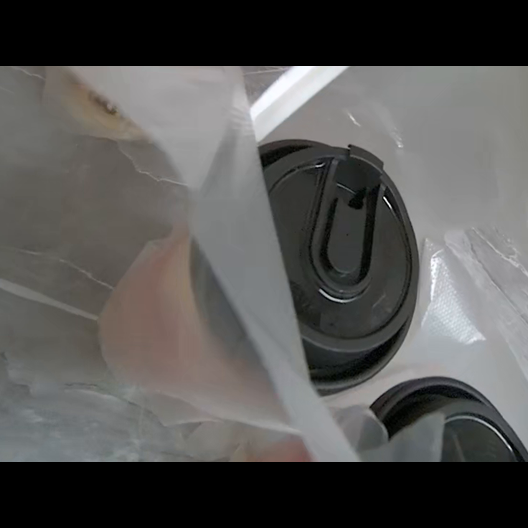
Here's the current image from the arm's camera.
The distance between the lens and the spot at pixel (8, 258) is thirty-one centimetres.
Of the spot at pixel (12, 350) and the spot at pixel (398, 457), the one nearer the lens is the spot at pixel (398, 457).
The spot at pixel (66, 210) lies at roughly thirty-three centimetres from the camera.
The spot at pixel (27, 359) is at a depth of thirty centimetres.
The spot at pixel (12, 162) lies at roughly thirty-two centimetres from the camera.
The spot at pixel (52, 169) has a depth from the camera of thirty-three centimetres.
